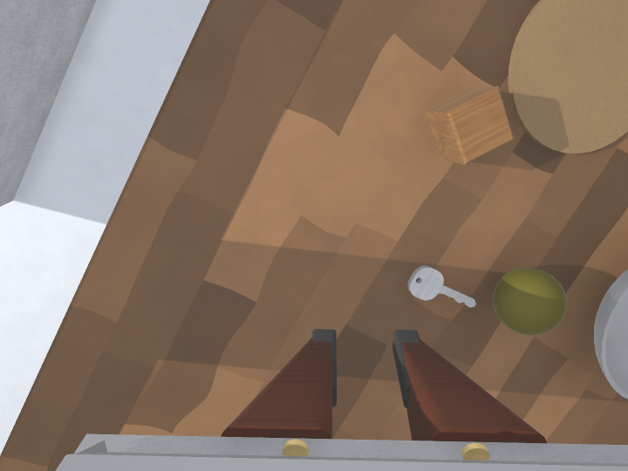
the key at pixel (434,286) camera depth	29.0 cm.
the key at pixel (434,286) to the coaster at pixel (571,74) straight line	15.0 cm.
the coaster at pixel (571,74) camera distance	26.4 cm.
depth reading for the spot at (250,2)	22.6 cm.
